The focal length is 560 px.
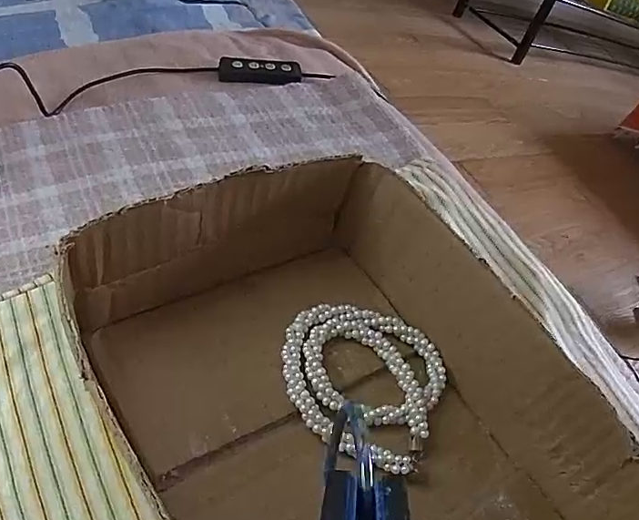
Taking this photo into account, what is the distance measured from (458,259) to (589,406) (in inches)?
3.64

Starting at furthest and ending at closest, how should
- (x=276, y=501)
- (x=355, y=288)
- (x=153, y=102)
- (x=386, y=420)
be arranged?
(x=153, y=102) > (x=355, y=288) > (x=386, y=420) > (x=276, y=501)

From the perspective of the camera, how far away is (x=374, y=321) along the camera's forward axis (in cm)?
27.6

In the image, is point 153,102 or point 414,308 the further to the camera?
point 153,102

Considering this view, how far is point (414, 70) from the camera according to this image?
1345 millimetres

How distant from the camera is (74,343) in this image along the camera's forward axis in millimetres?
175

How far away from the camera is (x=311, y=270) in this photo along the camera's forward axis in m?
0.301

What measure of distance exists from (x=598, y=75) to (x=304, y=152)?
6.195ft

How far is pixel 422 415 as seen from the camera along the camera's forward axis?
24.3 centimetres

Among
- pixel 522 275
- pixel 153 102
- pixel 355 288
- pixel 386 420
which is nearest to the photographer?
pixel 386 420

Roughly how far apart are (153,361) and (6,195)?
0.154 meters

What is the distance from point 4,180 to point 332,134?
0.233 m

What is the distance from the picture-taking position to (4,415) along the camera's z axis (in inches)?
8.25

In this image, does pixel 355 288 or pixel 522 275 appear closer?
pixel 355 288

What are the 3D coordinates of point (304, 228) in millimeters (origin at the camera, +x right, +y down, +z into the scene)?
(-8, -17, 295)

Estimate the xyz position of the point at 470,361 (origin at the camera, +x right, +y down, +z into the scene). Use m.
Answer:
(0.074, 0.049, 0.266)

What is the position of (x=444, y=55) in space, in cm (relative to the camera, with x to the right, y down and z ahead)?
(33.6, -58.2, 147.4)

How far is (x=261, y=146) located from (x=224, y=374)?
0.622 feet

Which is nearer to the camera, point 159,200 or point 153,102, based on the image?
point 159,200

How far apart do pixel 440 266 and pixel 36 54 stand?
0.377 meters

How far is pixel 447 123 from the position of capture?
3.912 feet

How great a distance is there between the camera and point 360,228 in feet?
0.997

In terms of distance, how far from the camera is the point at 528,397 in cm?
24.3
